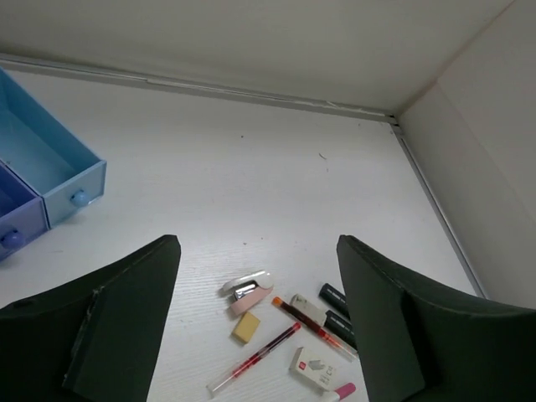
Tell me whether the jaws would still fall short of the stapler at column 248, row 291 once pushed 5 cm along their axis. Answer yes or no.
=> yes
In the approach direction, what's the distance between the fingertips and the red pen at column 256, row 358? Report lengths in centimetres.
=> Around 2.3 cm to go.
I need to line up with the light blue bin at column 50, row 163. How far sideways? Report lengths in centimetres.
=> Best guess: 26.8 cm to the left.
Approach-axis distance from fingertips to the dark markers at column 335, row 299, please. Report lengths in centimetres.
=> About 11.3 cm along the axis.
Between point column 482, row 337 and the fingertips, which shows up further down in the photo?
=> Point column 482, row 337 is further down in the photo.
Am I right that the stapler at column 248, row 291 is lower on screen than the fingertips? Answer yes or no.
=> Yes.
